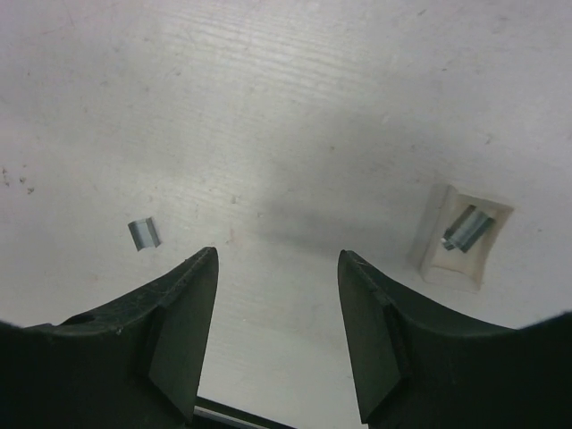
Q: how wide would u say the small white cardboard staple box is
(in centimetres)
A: Roughly 4.0cm
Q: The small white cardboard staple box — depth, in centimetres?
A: Roughly 19.8cm
